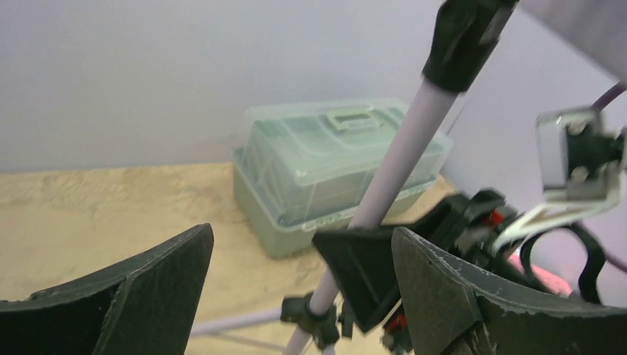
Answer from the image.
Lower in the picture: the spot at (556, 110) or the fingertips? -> The fingertips.
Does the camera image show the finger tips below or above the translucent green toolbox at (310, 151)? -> Below.
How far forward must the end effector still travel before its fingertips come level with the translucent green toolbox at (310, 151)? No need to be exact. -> 28 cm.
